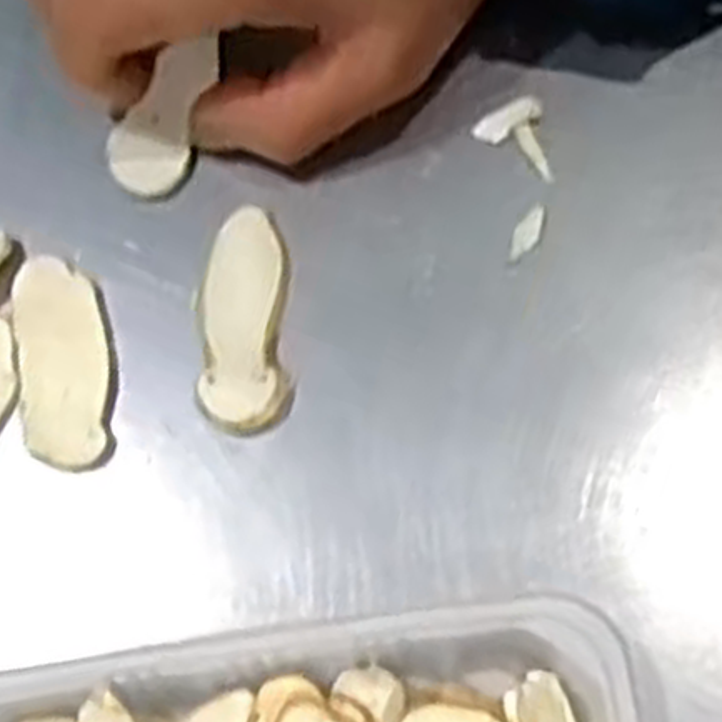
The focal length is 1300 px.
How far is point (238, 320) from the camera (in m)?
0.320
